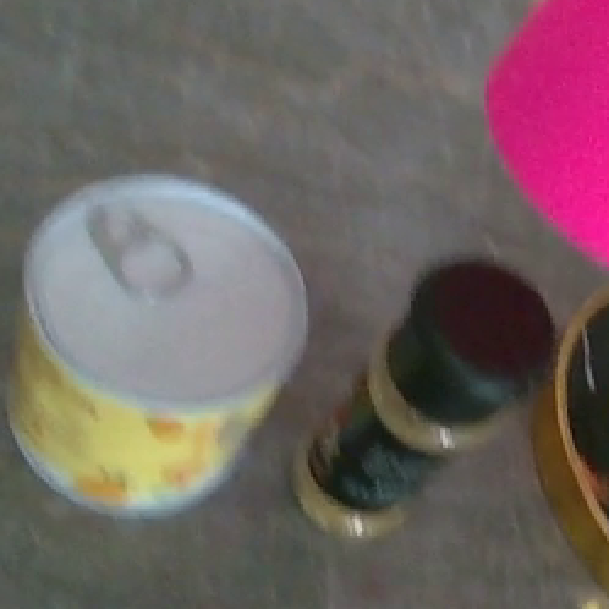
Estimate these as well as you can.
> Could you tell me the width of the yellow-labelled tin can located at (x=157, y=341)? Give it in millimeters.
72
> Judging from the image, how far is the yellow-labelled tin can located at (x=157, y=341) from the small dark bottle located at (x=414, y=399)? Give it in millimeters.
69
